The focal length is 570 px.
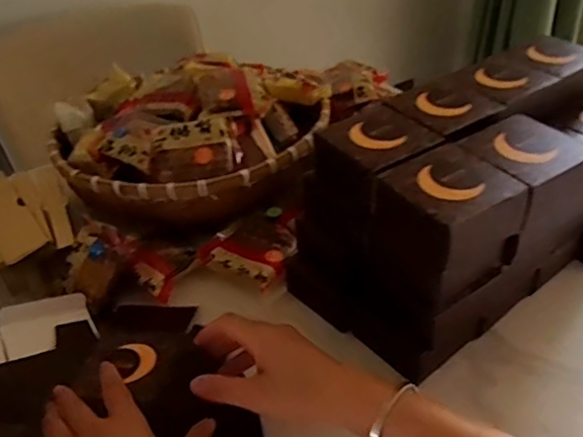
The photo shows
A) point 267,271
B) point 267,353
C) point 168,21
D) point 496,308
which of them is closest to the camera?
point 267,353

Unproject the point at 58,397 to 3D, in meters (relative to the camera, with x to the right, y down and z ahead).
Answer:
(-0.195, 0.149, 0.478)

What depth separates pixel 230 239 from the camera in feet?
2.15

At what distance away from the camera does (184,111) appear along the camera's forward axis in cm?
68.7

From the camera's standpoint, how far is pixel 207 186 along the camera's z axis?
24.33 inches

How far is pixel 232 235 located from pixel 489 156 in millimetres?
304

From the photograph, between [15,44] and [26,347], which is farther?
[15,44]

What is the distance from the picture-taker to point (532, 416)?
0.49m

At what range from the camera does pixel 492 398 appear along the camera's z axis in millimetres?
505

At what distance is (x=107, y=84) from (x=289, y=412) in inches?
22.55

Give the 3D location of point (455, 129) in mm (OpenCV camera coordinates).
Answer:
(149, -80, 519)

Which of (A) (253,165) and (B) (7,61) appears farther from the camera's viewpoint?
(B) (7,61)

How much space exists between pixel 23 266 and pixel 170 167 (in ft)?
0.62

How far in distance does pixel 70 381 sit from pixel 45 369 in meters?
0.04

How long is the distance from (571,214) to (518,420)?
20.8 centimetres

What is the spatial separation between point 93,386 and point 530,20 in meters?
1.33

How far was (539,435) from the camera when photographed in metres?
0.48

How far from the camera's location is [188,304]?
61.2 centimetres

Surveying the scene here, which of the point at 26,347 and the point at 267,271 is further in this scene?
the point at 267,271

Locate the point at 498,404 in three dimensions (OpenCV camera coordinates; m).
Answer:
(0.180, 0.162, 0.500)

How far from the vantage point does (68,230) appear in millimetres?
661

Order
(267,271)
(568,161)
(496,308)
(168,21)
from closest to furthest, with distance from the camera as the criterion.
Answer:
1. (568,161)
2. (496,308)
3. (267,271)
4. (168,21)

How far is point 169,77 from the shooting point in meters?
0.73
